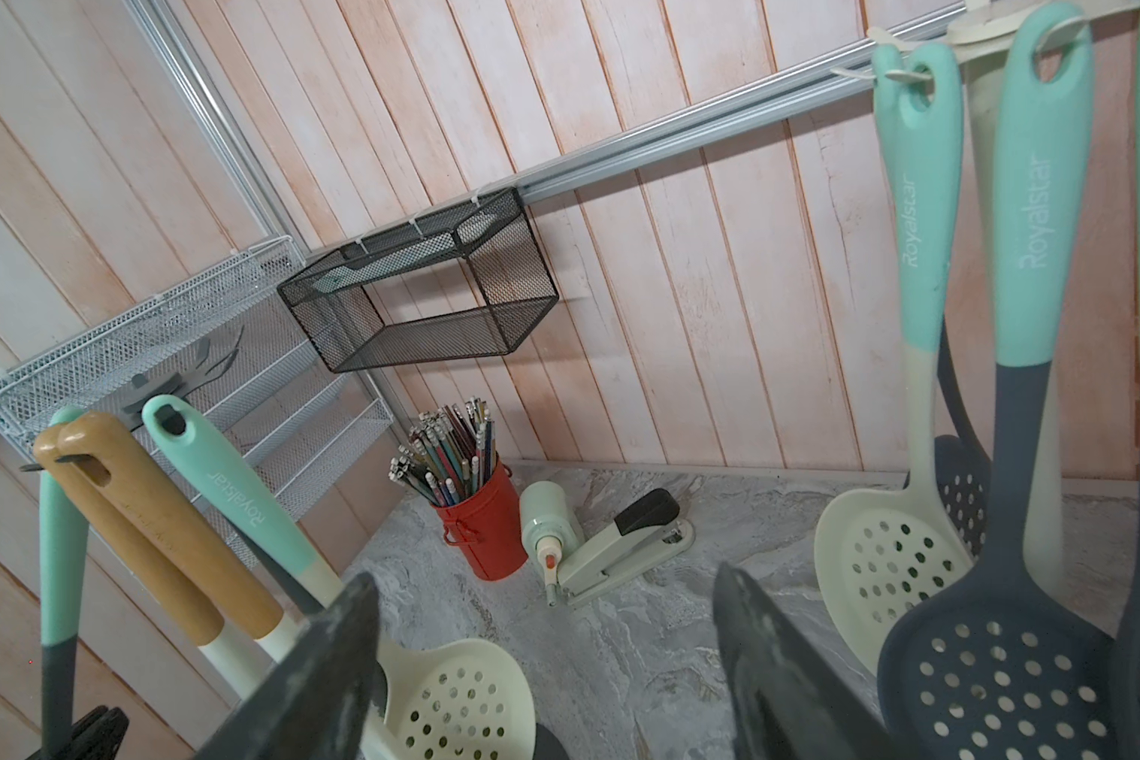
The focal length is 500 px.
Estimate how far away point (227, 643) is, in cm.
25.9
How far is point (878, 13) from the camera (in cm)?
37.3
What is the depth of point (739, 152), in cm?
46.9
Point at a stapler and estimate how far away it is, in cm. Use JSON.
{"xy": [645, 536], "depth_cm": 52.1}
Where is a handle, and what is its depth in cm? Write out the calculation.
Position in the image: (119, 467)
Endpoints: (71, 423), (287, 624)
Apparent span = √((287 - 71)² + (624 - 423)²) = 295 px
Actual span ≈ 13.2 cm
Depth = focal length × actual span / apparent span = 500 × 13.2 / 295 = 22.4 cm
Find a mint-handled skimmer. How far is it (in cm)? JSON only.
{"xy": [990, 667], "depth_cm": 23.9}
